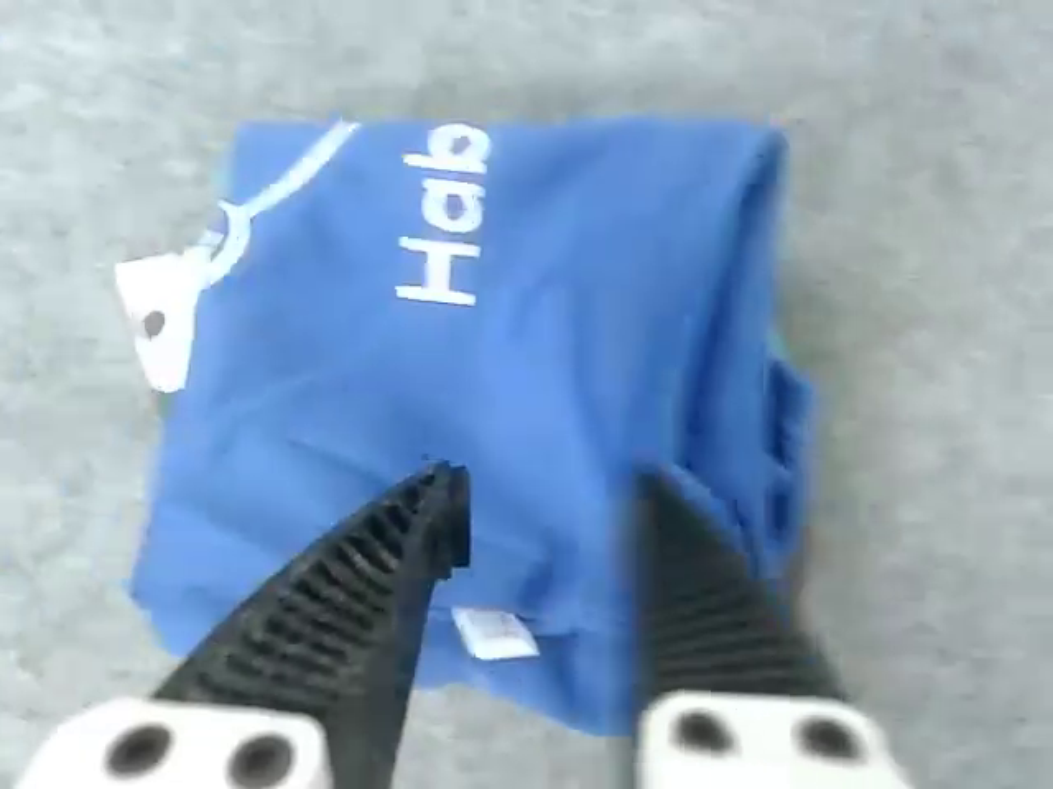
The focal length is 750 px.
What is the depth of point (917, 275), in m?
0.261
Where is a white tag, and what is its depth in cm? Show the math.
Location: (496, 633)
Edge pixels: (461, 634), (532, 634)
Size in pixels = 532 - 461 = 71 px
Physical size ≈ 1.8 cm
Distance = focal length · physical size / size in pixels = 750 · 1.8 / 71 = 19.0 cm
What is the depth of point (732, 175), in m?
0.189
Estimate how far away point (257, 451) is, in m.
0.194
